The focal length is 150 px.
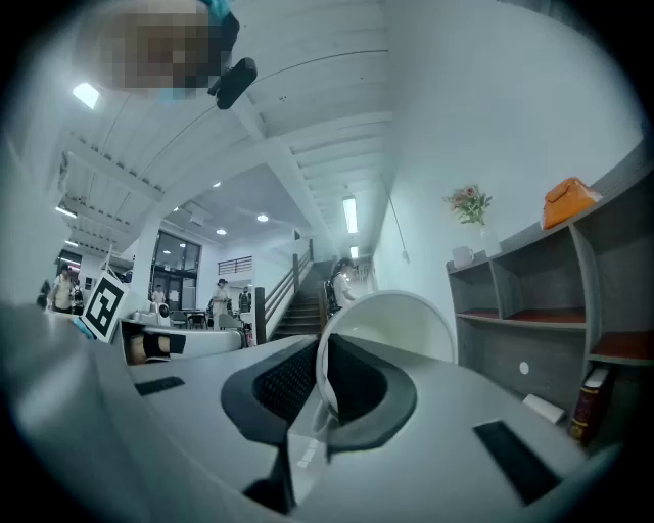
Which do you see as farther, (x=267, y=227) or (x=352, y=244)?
(x=352, y=244)

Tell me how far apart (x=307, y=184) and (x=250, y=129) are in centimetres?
119.1

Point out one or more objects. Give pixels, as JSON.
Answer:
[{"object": "shelf", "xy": [552, 303]}]

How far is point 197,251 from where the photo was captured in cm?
377.5

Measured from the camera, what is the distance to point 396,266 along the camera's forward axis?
89.13 inches

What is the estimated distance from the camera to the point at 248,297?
11.424ft

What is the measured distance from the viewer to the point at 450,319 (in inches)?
35.27

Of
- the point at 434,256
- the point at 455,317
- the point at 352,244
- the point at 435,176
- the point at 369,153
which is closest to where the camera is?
the point at 455,317

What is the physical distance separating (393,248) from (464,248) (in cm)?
177.3

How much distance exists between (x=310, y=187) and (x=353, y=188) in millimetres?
707

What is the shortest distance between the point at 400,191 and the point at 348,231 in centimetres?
176.2

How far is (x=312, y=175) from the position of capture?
2.057 metres

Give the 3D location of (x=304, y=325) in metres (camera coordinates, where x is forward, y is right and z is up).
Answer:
(3.602, -0.563, -1.593)

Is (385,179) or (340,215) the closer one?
(385,179)

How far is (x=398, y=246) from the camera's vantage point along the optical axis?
2.079 metres

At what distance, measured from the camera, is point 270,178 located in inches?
81.06

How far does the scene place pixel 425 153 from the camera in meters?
0.831

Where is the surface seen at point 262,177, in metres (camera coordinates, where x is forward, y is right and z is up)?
(2.009, -0.952, 1.228)
